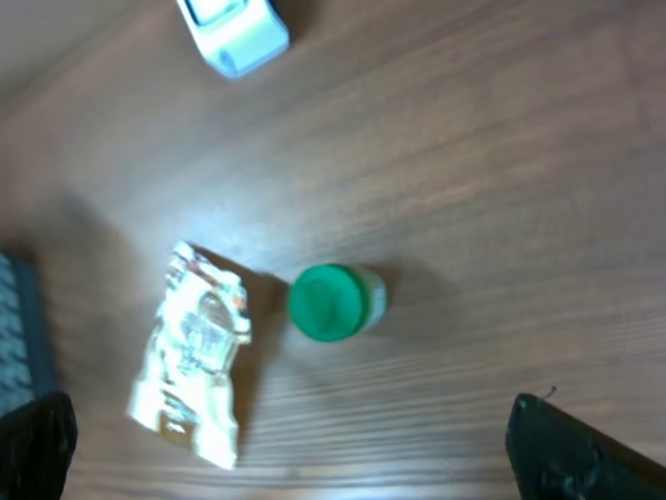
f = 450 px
Operator: Tell me how far into the scene point column 647, row 202 sits, measured from the camera. Answer in cm. A rough figure will do.
Robot: The depth is 37 centimeters.
Operator: How far apart, point to point, are point column 240, row 218 and point column 647, row 202? Answer in cm. A rough figure will do.
Robot: Estimated: 37 centimeters.
Operator: Report the depth value at point column 533, row 245. Answer in cm. A rough figure will do.
Robot: It's about 39 centimeters away.
